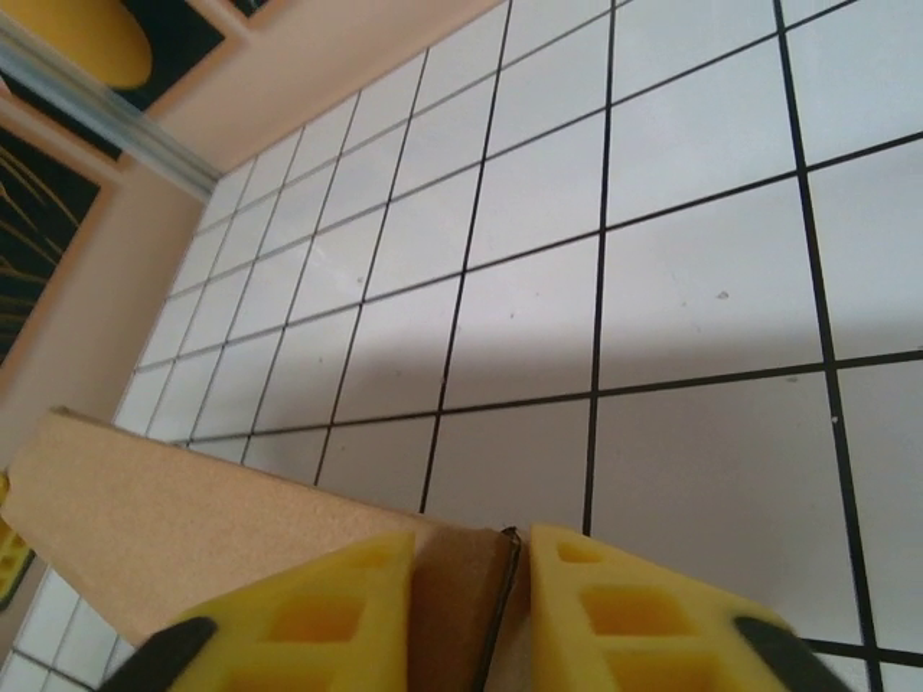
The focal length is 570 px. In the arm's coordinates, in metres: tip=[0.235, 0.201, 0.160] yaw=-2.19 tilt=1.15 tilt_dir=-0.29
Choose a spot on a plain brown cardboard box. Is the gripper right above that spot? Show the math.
Plain brown cardboard box: pixel (155, 526)
Where the gripper would land: (473, 562)
Offset right in the image ≈ -0.105 m
Offset up in the image ≈ 0.025 m
Image right, in the arm's axes = (cos(yaw), sin(yaw)) = (cos(-2.19), sin(-2.19)) = (-0.580, -0.814)
Image up, in the arm's axes = (-sin(yaw), cos(yaw)) = (0.814, -0.580)
Move = offset right · image right + offset up · image up = -0.105 · (-0.580, -0.814) + 0.025 · (0.814, -0.580) = (0.081, 0.071) m
Target = tip + move = (0.235, 0.201) + (0.081, 0.071) = (0.316, 0.272) m
Distance to move = √(0.081² + 0.071²) = 0.108 m
Lined up (within 0.02 m)? 0.108 ≥ 0.02, so no
